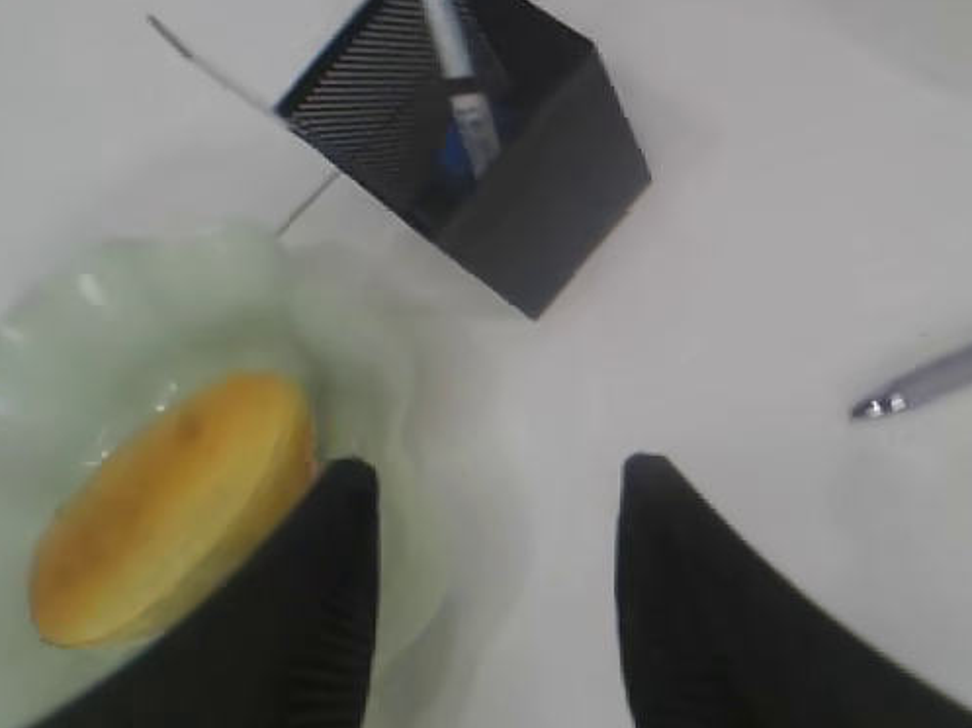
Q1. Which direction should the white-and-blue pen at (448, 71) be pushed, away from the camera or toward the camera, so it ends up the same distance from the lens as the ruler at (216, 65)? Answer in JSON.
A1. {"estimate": "away from the camera"}

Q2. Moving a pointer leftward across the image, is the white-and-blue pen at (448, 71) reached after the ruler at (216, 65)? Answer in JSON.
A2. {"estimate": "no"}

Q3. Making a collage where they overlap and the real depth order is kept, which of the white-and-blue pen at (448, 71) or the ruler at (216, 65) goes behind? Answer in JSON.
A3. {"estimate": "the ruler"}

